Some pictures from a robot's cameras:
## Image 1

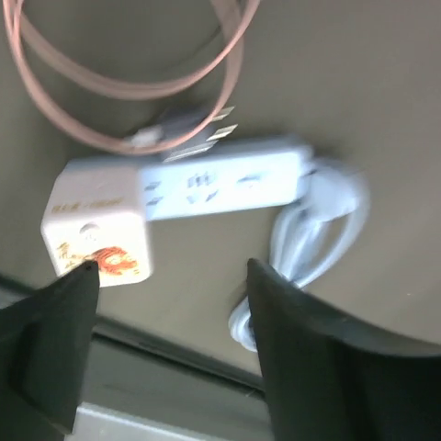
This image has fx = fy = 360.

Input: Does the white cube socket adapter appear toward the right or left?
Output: Left
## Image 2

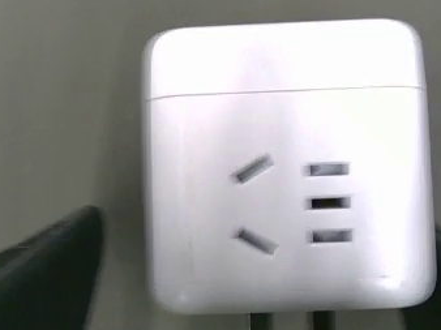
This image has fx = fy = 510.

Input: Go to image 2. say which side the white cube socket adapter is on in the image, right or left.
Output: Right
